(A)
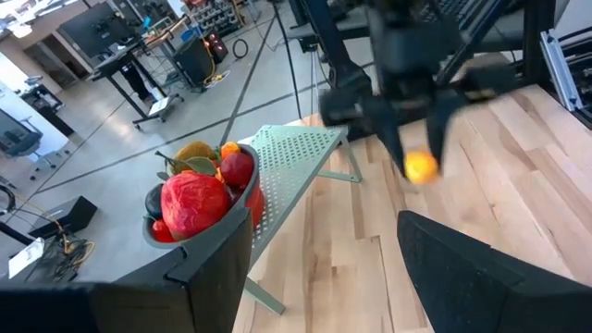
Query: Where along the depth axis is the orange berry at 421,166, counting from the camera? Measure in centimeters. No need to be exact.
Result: 29 centimetres
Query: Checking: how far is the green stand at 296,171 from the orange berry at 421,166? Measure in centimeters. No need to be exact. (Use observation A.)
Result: 26 centimetres
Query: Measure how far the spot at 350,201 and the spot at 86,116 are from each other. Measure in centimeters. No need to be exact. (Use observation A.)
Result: 623 centimetres
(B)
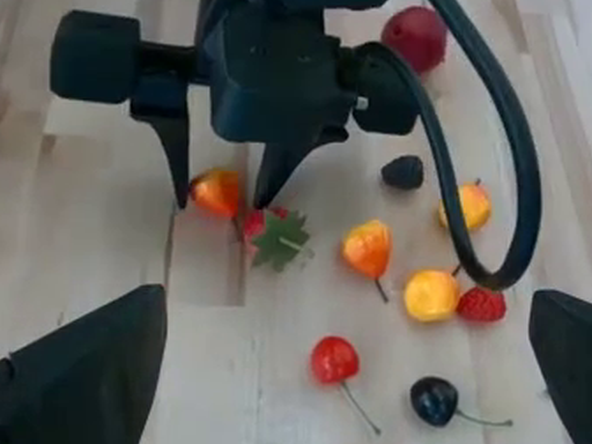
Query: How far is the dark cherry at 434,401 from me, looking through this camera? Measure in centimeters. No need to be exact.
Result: 30 centimetres
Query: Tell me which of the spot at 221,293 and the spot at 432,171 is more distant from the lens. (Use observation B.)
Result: the spot at 432,171
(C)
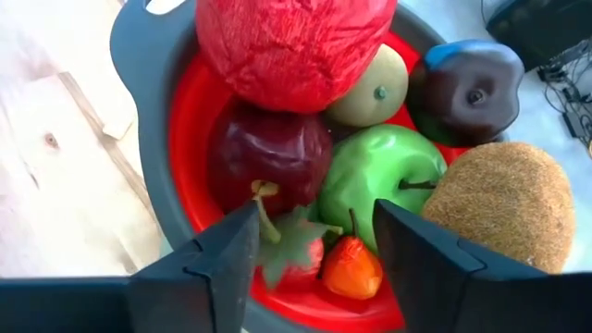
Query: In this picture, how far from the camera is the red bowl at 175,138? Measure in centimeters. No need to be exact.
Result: 13 centimetres
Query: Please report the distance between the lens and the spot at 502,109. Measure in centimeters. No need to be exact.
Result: 15 centimetres
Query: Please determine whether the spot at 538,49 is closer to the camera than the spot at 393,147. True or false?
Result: false
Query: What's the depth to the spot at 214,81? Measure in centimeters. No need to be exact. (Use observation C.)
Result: 15 centimetres
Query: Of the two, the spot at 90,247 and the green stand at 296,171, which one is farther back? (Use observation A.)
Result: the spot at 90,247
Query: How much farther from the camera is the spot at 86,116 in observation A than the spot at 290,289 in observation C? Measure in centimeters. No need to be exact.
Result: 519 centimetres
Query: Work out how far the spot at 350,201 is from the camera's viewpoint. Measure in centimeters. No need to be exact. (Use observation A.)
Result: 60 centimetres
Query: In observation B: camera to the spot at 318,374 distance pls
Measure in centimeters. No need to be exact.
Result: 30 centimetres
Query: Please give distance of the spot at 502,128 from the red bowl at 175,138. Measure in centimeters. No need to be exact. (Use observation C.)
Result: 16 centimetres
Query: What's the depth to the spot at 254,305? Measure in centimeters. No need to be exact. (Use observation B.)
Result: 33 centimetres
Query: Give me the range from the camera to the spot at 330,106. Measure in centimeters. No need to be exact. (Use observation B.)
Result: 23 centimetres
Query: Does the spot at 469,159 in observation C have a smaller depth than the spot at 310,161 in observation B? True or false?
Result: true
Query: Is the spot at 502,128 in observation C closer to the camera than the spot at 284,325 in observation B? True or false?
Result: true
